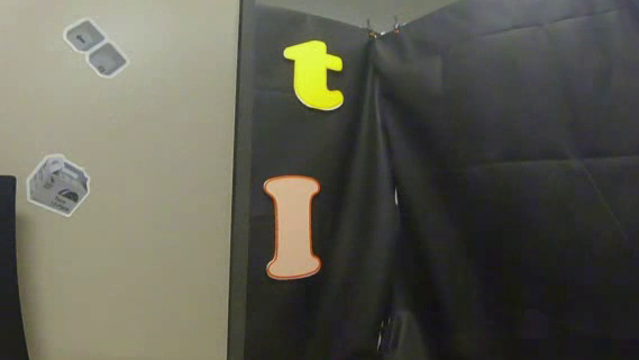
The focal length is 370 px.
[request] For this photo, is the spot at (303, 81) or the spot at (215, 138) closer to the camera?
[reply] the spot at (215, 138)
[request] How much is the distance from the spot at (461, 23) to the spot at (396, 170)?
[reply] 0.570 m
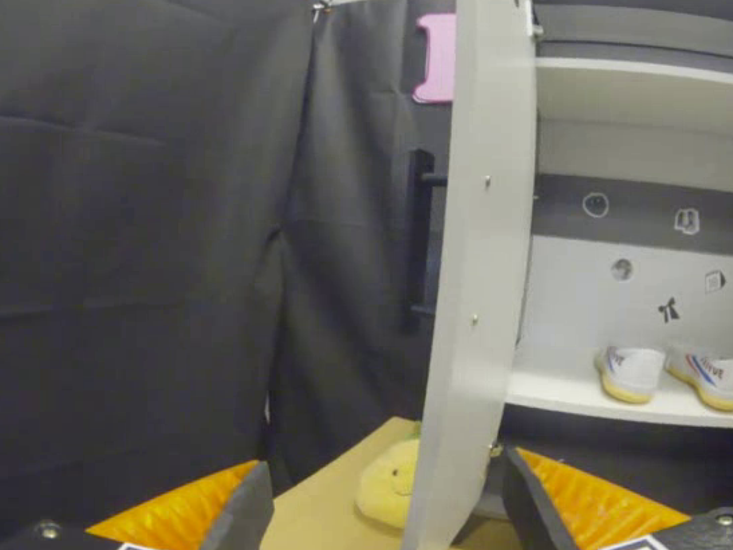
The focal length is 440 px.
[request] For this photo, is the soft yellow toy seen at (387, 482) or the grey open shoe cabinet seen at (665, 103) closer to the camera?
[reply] the grey open shoe cabinet
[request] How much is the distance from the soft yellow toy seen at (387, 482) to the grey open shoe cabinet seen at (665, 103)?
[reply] 0.837 m
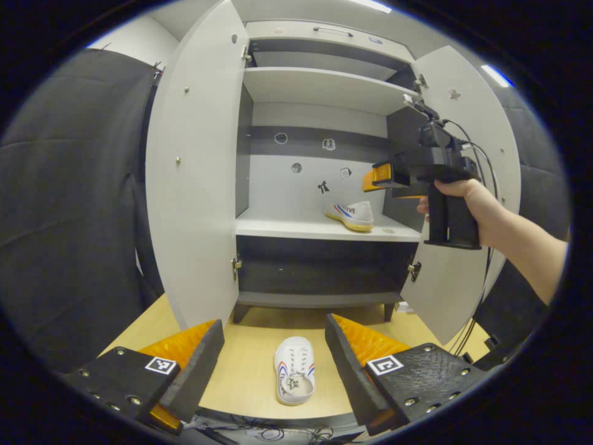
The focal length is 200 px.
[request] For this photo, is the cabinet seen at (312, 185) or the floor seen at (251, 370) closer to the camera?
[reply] the floor
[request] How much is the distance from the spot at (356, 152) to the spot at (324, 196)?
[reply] 0.205 m
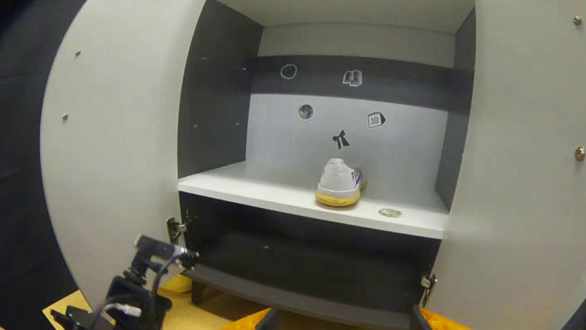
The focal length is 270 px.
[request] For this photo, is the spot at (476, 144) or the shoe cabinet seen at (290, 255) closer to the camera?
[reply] the spot at (476, 144)
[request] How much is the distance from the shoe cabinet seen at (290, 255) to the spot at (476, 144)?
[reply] 0.460 m
